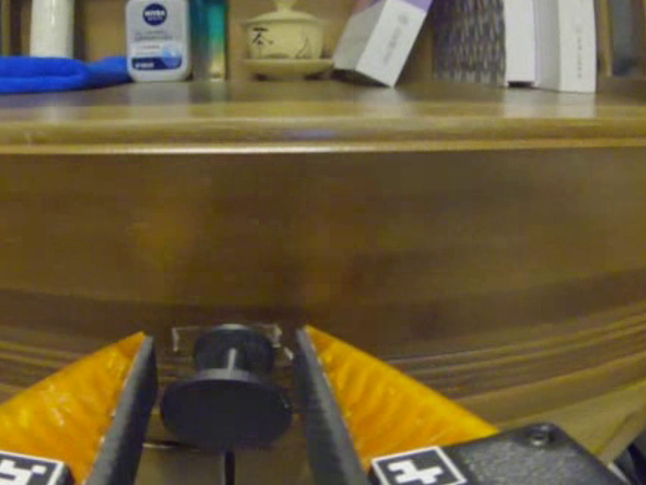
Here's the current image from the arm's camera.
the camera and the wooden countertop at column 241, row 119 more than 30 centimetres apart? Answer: no
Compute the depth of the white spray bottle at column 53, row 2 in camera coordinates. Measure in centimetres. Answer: around 34.2 centimetres
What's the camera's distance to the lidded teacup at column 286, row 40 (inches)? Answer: around 14.3 inches
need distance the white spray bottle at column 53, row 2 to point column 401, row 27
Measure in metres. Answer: around 0.330 metres
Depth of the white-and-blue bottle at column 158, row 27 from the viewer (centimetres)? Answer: around 37.3 centimetres
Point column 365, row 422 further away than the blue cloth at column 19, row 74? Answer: no
